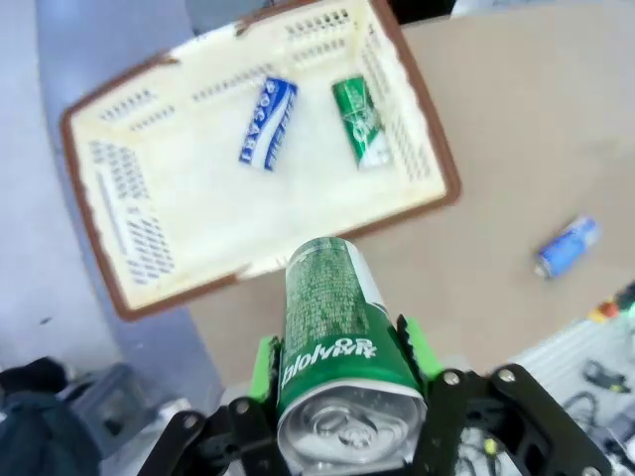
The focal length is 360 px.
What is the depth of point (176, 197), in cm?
52.8
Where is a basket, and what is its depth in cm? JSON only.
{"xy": [90, 229], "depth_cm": 33.5}
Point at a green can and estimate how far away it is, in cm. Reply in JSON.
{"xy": [333, 327], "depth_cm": 12.5}
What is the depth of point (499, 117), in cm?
51.3
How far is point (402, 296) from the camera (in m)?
0.550
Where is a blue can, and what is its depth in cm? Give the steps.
Location: (266, 123)
Opposite edges: (253, 117), (285, 128)
Size in pixels = √((285 − 253)² + (128 − 117)²) = 34 px
Actual size ≈ 4.7 cm
Distance = focal length × actual size / size in pixels = 360 × 4.7 / 34 = 49.8 cm
